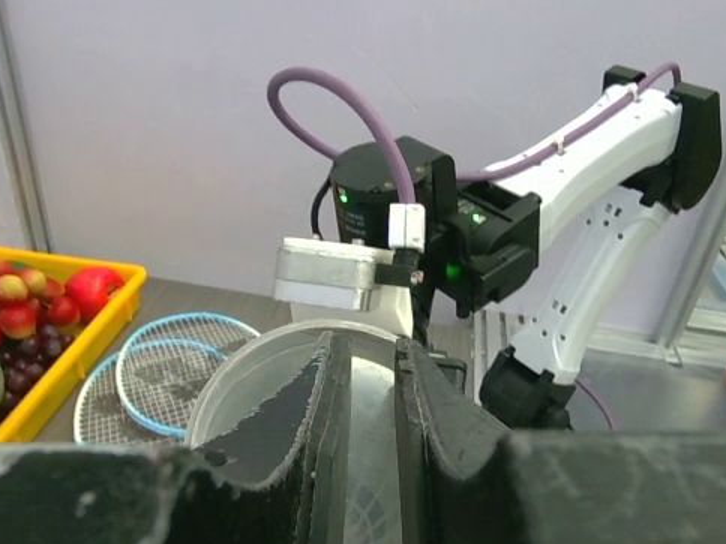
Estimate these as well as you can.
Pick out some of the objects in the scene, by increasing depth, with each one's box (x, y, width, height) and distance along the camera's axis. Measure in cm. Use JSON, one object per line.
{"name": "red fruit", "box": [18, 268, 28, 29], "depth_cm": 70.2}
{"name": "blue badminton racket", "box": [116, 312, 144, 126], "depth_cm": 73.2}
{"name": "red fruit", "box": [46, 295, 35, 32], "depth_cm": 74.2}
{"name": "red fruit", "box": [39, 277, 25, 26], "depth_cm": 75.0}
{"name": "red fruit", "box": [64, 267, 60, 57], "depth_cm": 77.5}

